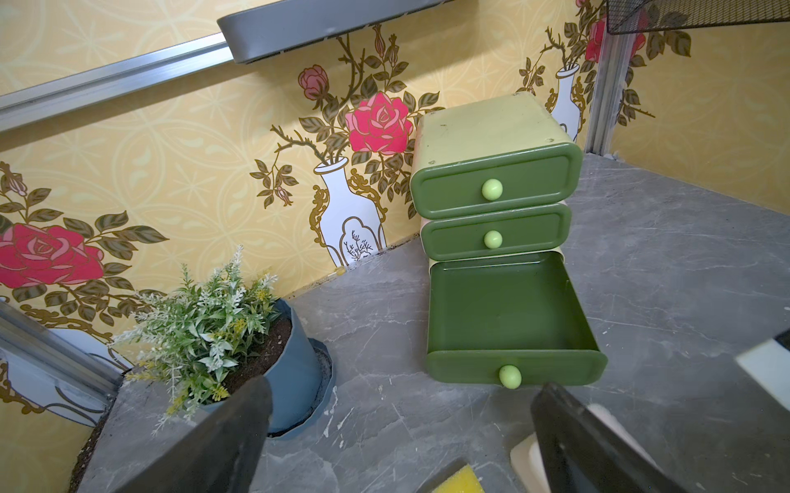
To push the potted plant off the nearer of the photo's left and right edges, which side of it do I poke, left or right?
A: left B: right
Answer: B: right
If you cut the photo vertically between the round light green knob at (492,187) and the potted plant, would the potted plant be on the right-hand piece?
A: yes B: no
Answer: B: no
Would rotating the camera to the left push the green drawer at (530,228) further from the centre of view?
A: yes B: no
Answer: A: yes
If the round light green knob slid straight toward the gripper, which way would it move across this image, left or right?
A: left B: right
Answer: A: left
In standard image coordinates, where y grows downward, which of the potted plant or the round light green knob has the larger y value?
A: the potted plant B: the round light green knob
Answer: A: the potted plant
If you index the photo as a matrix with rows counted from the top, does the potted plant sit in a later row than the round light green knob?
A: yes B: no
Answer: A: yes
